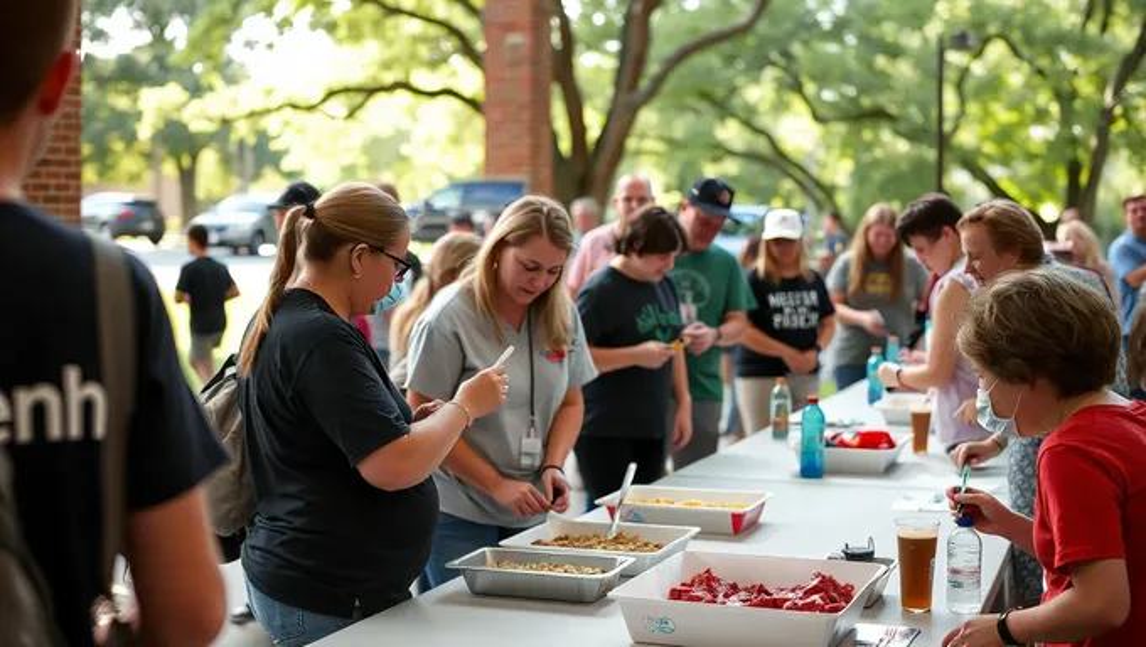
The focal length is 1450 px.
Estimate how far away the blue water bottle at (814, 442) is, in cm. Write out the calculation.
Endpoints: (814, 396), (811, 478)
True size ≈ 26.2 cm
Size in the image = √((814 − 811)² + (478 − 396)²) = 82 px
Distance = focal length × true size ÷ size in the image = 1450 × 26.2 ÷ 82 = 463.3 cm
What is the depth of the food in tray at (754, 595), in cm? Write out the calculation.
Endpoints: (672, 586), (854, 593)
True size ≈ 34.1 cm
Size in the image = √((854 − 672)² + (593 − 586)²) = 182 px
Distance = focal length × true size ÷ size in the image = 1450 × 34.1 ÷ 182 = 271.7 cm
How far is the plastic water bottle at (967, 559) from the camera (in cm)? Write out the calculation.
Endpoints: (964, 515), (964, 614)
True size ≈ 19.7 cm
Size in the image = 614 − 515 = 99 px
Distance = focal length × true size ÷ size in the image = 1450 × 19.7 ÷ 99 = 288.5 cm
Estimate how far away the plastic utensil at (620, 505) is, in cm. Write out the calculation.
Endpoints: (632, 462), (611, 539)
True size ≈ 19.6 cm
Size in the image = √((632 − 611)² + (539 − 462)²) = 80 px
Distance = focal length × true size ÷ size in the image = 1450 × 19.6 ÷ 80 = 355.3 cm
